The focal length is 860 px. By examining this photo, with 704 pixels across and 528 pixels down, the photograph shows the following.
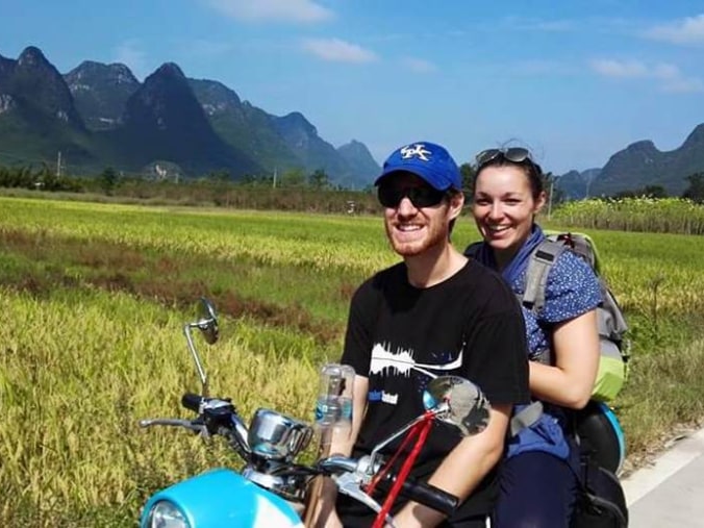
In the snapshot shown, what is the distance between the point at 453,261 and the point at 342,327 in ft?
25.1

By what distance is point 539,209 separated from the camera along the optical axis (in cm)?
318

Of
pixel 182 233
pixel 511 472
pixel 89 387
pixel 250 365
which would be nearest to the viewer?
pixel 511 472

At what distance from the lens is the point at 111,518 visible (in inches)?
137

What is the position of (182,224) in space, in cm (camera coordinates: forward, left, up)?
(2729, 540, 126)

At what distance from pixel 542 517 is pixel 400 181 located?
103 centimetres

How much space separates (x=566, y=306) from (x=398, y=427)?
758 millimetres

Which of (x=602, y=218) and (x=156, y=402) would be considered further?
(x=602, y=218)

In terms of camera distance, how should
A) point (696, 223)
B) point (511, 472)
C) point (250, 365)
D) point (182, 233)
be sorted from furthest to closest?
point (696, 223)
point (182, 233)
point (250, 365)
point (511, 472)

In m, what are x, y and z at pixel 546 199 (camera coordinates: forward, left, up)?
(3.32, -0.75, 0.25)

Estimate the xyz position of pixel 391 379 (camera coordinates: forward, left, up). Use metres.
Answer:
(2.34, -0.11, -0.32)

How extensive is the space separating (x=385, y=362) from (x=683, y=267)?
18.8 m

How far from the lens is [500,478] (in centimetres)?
248

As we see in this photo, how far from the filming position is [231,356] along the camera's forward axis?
6.39 metres

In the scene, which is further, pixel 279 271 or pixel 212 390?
pixel 279 271

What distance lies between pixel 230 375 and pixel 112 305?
3890 mm

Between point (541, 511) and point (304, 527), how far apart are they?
92 centimetres

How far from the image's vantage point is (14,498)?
3.50 m

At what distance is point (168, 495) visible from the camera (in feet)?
5.34

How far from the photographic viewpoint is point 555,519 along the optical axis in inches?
95.7

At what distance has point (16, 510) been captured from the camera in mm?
3385

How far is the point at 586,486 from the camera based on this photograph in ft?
8.94
